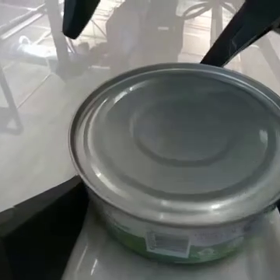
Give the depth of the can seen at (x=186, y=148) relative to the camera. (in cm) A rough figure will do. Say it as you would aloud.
Nine centimetres.

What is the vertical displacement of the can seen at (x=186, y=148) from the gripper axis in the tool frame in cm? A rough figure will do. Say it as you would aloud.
Up: two centimetres.

